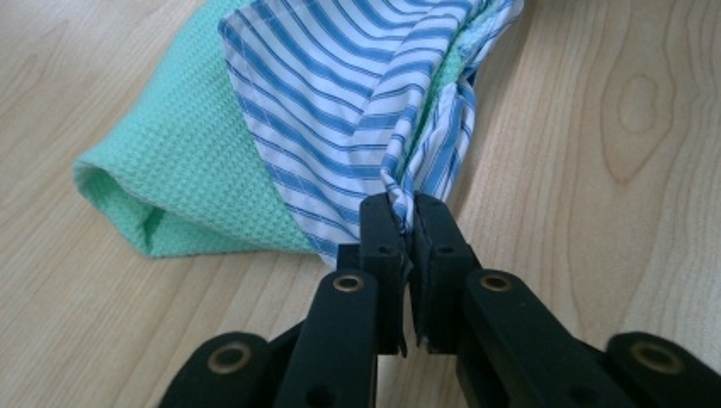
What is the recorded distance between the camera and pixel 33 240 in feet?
0.495

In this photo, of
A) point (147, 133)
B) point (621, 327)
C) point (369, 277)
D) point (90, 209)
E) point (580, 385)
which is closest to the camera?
point (580, 385)

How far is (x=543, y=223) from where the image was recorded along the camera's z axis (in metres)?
0.118

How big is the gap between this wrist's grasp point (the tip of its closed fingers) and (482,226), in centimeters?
3.1

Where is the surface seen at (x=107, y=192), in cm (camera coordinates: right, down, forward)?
(-9.4, -0.4, 13.6)

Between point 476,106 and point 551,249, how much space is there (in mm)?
58

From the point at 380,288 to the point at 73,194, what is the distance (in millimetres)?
150

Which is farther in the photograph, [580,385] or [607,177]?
[607,177]

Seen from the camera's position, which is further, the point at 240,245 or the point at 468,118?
the point at 240,245

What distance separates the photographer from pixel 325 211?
0.107 m

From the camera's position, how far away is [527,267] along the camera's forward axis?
0.374ft

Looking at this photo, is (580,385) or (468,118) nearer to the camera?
(580,385)

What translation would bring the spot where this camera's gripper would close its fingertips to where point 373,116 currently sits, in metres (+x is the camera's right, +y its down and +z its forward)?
(-0.006, -0.035, 0.006)

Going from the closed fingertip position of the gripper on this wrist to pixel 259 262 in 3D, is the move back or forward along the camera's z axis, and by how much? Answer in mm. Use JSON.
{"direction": "forward", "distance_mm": 18}

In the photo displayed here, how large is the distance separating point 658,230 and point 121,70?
230mm

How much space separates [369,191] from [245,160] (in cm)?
4.9

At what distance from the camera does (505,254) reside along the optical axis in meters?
0.116

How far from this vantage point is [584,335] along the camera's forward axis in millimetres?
104

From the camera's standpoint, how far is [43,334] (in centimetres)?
13.5

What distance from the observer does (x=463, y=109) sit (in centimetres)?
10.8

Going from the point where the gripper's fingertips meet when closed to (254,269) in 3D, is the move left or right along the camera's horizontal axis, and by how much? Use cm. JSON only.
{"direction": "left", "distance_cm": 4.8}

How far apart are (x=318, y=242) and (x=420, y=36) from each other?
7.3 centimetres

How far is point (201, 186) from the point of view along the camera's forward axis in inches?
4.99

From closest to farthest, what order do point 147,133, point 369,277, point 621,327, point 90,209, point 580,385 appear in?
point 580,385 < point 369,277 < point 621,327 < point 147,133 < point 90,209

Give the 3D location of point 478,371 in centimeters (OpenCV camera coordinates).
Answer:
(2.2, 3.1, 6.8)

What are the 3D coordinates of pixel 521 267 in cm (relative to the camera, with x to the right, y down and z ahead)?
(5.1, 2.0, 11.4)
